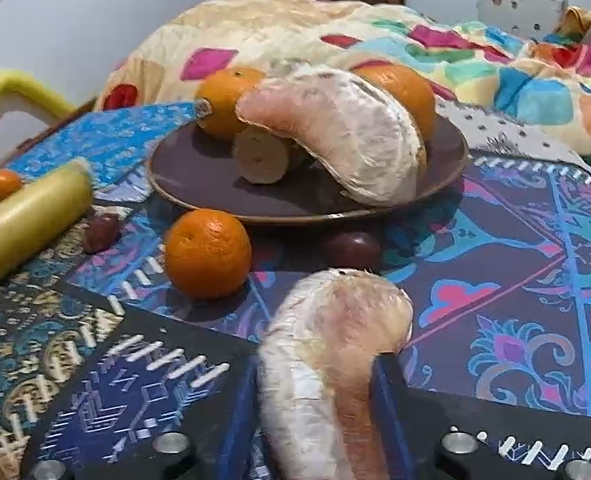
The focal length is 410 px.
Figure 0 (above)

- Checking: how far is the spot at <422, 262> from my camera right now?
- 182 mm
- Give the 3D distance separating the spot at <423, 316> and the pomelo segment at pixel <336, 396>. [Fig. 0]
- 61 mm
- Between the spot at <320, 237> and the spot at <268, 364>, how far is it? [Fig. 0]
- 90 mm
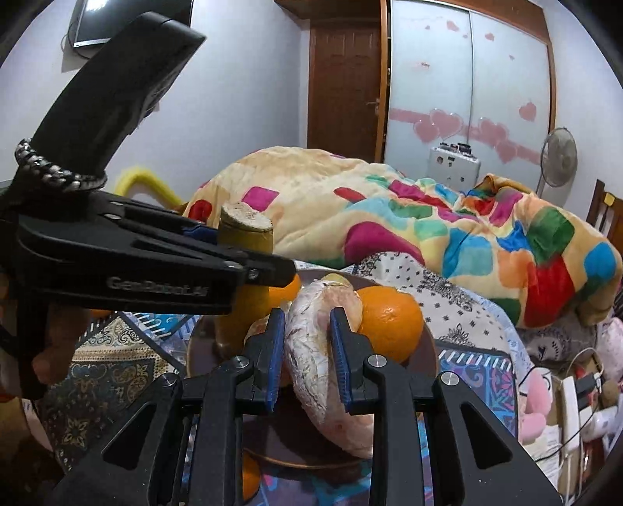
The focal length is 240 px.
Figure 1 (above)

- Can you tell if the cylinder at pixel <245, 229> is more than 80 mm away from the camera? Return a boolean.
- True
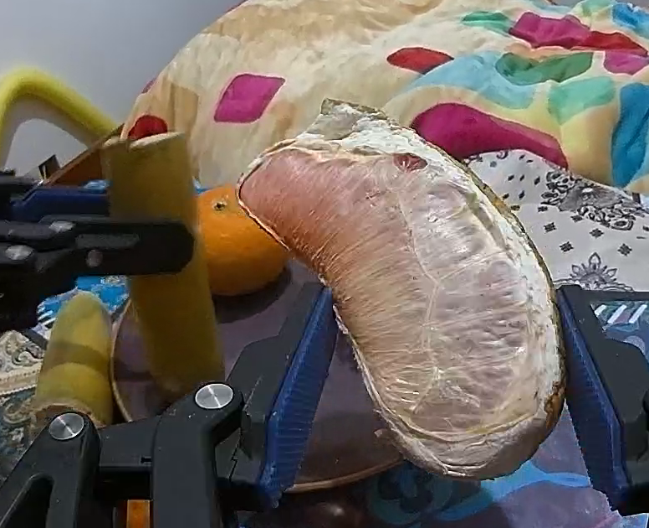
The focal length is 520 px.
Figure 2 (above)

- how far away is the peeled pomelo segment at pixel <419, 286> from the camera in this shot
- 115 mm
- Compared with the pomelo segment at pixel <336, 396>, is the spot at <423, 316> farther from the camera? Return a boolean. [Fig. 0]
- True
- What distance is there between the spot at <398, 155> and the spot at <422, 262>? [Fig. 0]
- 49 mm
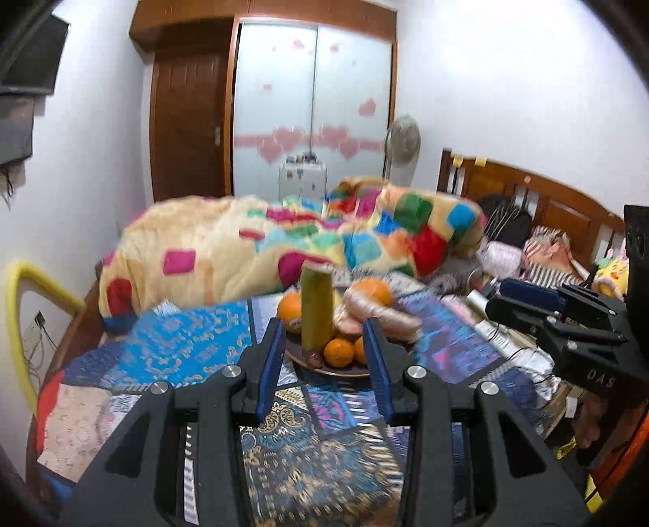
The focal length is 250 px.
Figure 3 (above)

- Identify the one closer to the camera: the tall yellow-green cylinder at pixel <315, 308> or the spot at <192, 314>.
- The tall yellow-green cylinder at pixel <315, 308>
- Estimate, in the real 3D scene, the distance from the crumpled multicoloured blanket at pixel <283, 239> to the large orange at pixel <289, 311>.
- 370 mm
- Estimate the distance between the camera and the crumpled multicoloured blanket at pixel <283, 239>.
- 654 mm
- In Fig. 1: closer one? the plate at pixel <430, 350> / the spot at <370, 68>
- The plate at pixel <430, 350>
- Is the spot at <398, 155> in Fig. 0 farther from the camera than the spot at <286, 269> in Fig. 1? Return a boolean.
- True
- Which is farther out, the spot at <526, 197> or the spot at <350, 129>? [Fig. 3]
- The spot at <350, 129>
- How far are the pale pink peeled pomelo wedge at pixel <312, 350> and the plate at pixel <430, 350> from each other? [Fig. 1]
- 117 mm
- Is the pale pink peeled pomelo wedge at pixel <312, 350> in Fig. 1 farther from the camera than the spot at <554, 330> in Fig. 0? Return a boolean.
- False
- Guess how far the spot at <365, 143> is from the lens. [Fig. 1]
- 2330 mm
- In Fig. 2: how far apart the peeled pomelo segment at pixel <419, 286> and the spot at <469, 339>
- 17 mm
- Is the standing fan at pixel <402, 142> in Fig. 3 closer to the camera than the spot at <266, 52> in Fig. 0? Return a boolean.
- False
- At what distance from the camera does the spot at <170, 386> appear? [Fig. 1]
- 61 mm
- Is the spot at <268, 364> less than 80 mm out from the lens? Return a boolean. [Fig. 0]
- False
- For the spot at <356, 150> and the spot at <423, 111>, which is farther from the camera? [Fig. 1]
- The spot at <356, 150>
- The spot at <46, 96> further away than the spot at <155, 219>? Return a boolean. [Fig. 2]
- True
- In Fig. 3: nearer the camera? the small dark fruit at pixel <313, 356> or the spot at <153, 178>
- The small dark fruit at pixel <313, 356>
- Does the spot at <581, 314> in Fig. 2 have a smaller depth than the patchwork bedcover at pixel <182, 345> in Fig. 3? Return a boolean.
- True
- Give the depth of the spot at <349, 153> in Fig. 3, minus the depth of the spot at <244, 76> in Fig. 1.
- 681 mm
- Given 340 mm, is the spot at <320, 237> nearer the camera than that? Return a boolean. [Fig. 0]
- True
